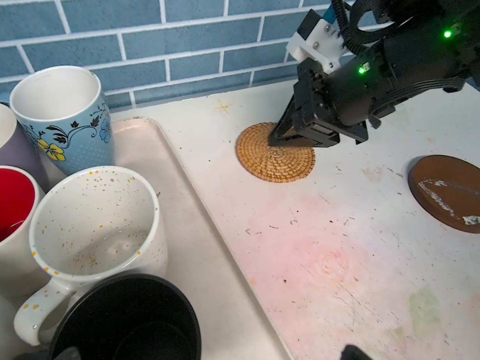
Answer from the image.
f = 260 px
Operator: In this image, how far are the gripper's fingertips from the tray near (209, 215)? Tell me briefly.
Robot: Measured from the fingertips, the tray near (209, 215) is 21.5 centimeters away.
Operator: In this image, how far are the gripper's fingertips from the woven tan coaster near (269, 164)? Tell me briefly.
Robot: Measured from the fingertips, the woven tan coaster near (269, 164) is 28.5 centimeters away.
Operator: In this image, how far are the gripper's fingertips from the black cup near (127, 335)? Tell me briefly.
Robot: Measured from the fingertips, the black cup near (127, 335) is 15.7 centimeters away.
